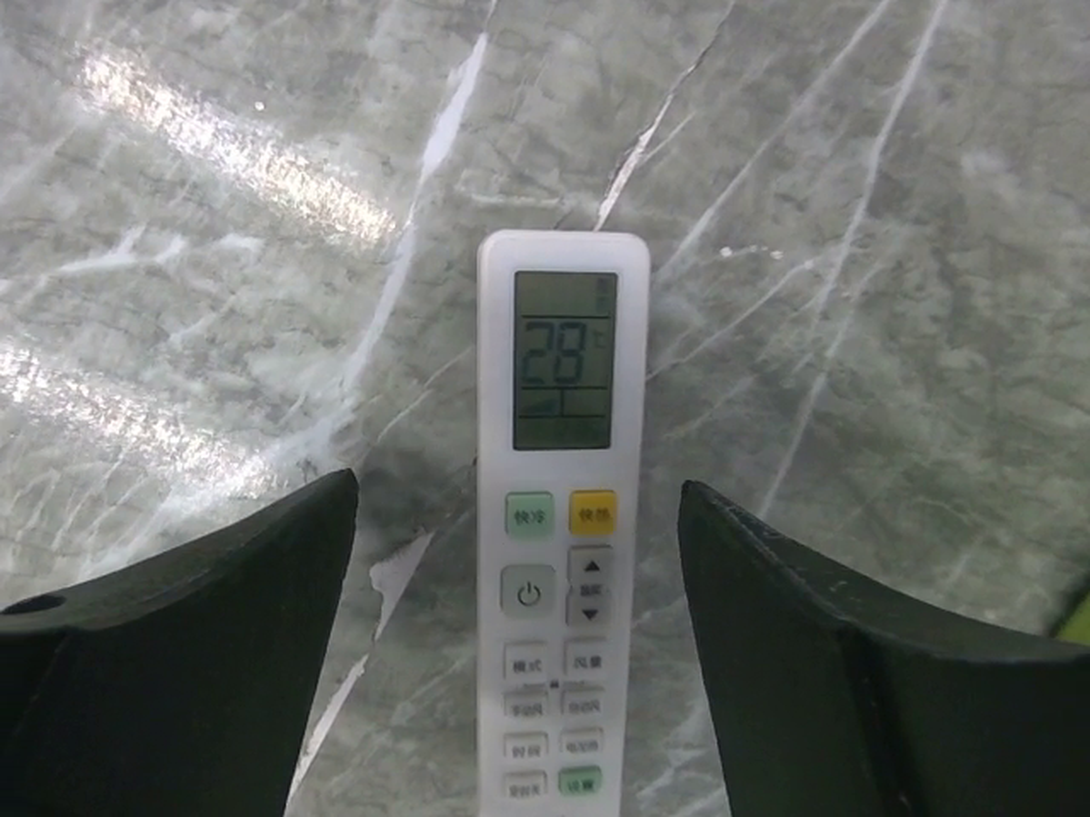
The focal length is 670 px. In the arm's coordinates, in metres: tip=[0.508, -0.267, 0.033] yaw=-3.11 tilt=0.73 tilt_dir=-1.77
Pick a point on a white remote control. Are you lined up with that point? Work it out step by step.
White remote control: at (562, 297)
Where the gripper would land if it went straight down: (516, 491)
Error right in the picture: about 0.008 m
Error up in the picture: about 0.043 m
Picture right, in the arm's axes = (cos(yaw), sin(yaw)) = (cos(-3.11), sin(-3.11)) = (-1.000, -0.032)
Picture up, in the arm's axes = (-sin(yaw), cos(yaw)) = (0.032, -1.000)
Move = error right * picture right + error up * picture up = 0.008 * (-1.000, -0.032) + 0.043 * (0.032, -1.000) = (-0.007, -0.043) m
Goal = tip + move = (0.508, -0.267) + (-0.007, -0.043) = (0.501, -0.310) m
Length of the move = sqrt((-0.007)^2 + (-0.043)^2) = 0.044 m
Lined up (within 0.02 m)? 0.044 >= 0.02, so no
